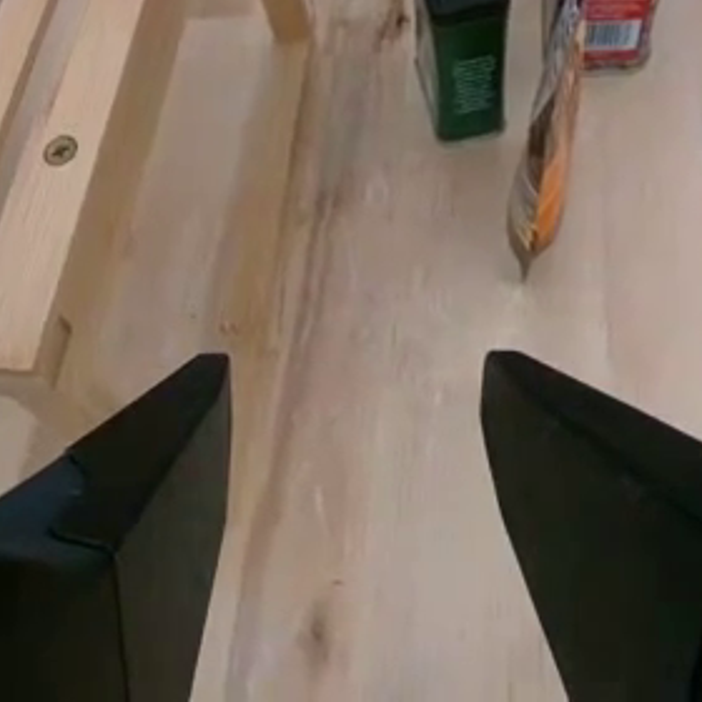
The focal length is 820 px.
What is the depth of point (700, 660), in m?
0.060
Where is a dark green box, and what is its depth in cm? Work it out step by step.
Location: (462, 23)
Edge pixels: (416, 28), (506, 21)
Apparent size = √((506 − 416)² + (28 − 21)²) = 90 px
Physical size ≈ 3.6 cm
Depth = focal length × physical size ÷ apparent size = 820 × 3.6 ÷ 90 = 32.8 cm
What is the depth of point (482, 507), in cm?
30.9
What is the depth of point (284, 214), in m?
0.394
